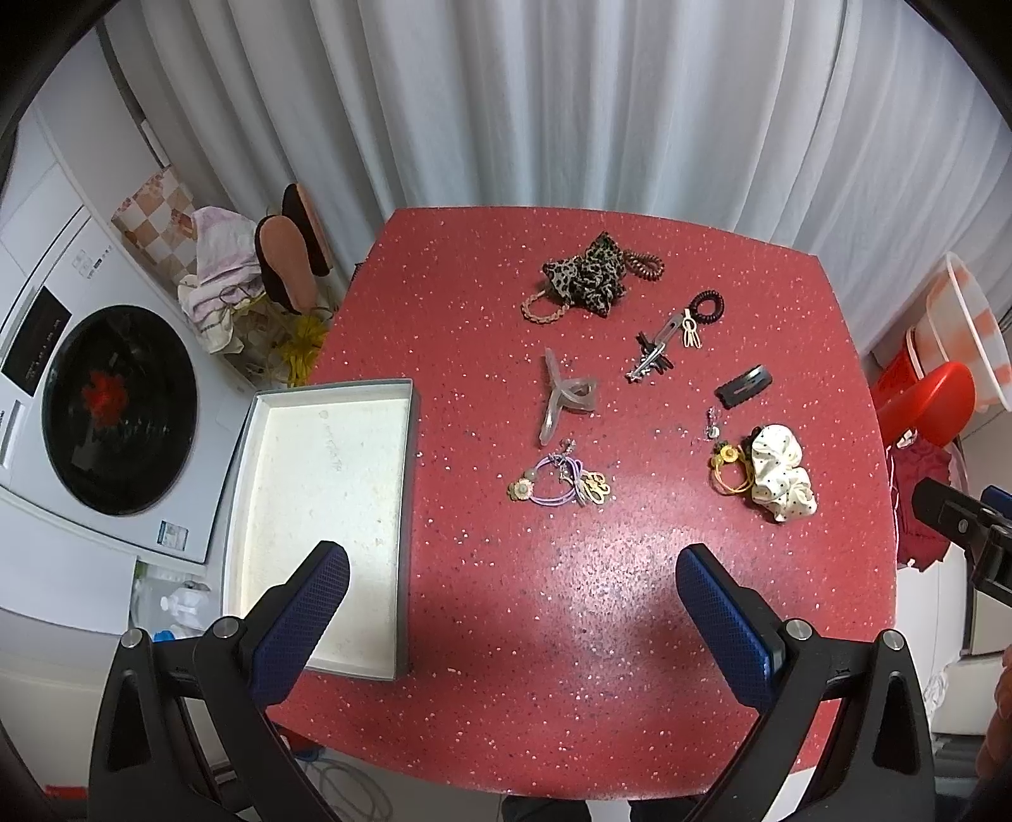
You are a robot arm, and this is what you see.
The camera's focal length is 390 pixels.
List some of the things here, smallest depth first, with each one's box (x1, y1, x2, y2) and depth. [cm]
white scrunchie: [751, 424, 817, 522], 29.8 cm
yellow hair tie: [710, 443, 755, 494], 35.3 cm
purple hair tie: [507, 440, 611, 507], 35.8 cm
clear plastic hair clip: [540, 348, 597, 446], 37.5 cm
black hair clip: [715, 365, 772, 410], 38.1 cm
white rectangular tray: [223, 379, 418, 680], 38.5 cm
leopard print scrunchie: [521, 231, 664, 324], 42.1 cm
brown slipper: [254, 216, 318, 314], 59.0 cm
brown slipper: [281, 183, 333, 277], 63.2 cm

